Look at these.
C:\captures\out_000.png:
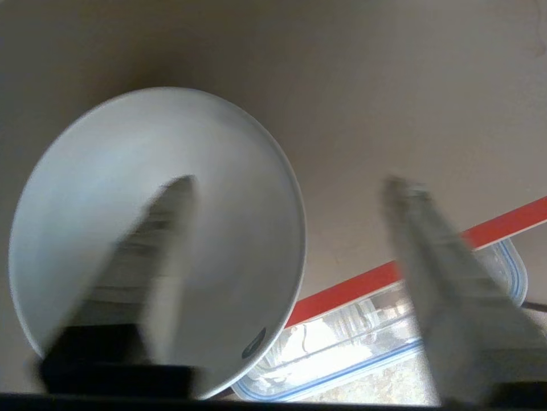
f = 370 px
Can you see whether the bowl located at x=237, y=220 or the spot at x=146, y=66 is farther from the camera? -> spot at x=146, y=66
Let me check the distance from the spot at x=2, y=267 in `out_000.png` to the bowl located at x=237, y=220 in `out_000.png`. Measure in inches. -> 6.2
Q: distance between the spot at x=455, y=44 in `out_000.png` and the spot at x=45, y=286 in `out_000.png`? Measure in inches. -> 8.9
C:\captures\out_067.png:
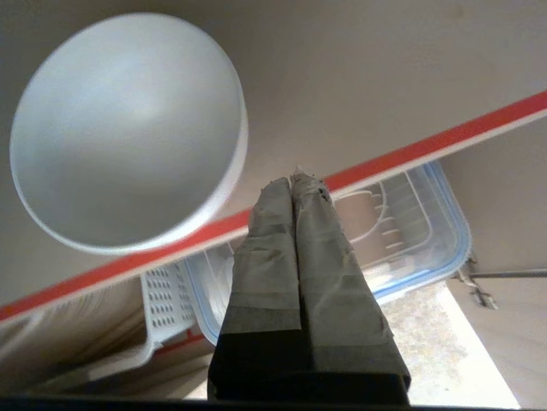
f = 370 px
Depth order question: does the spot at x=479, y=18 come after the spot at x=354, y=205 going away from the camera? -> no
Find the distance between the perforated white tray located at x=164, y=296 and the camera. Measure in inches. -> 19.9
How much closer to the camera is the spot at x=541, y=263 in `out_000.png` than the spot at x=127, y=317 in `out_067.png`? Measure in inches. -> 5.5
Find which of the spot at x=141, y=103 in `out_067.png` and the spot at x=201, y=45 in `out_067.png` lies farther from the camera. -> spot at x=141, y=103 in `out_067.png`
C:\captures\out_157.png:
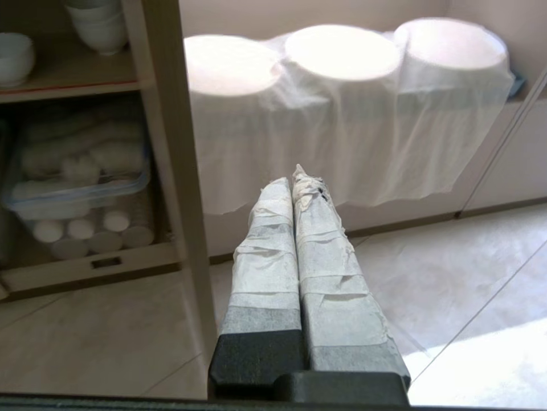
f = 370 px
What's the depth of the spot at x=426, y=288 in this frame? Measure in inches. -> 39.5
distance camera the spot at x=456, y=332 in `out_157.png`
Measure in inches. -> 36.3
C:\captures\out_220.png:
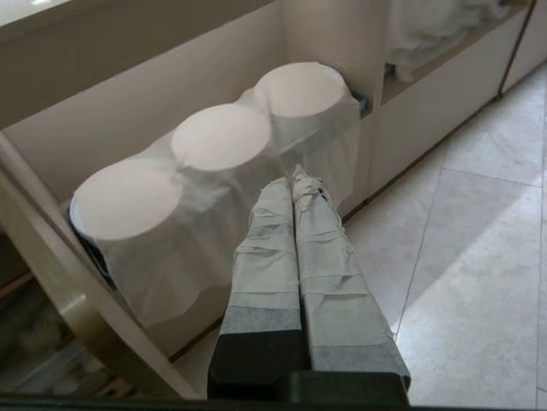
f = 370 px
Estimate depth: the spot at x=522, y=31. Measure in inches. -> 59.7
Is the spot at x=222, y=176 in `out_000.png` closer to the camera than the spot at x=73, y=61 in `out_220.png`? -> yes
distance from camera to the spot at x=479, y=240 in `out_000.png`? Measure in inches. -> 6.7
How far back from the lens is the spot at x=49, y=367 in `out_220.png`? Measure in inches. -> 31.0
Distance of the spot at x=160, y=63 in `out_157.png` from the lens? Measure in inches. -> 6.5
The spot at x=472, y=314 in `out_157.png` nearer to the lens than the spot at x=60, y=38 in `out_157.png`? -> no
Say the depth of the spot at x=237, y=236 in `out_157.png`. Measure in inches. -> 37.4
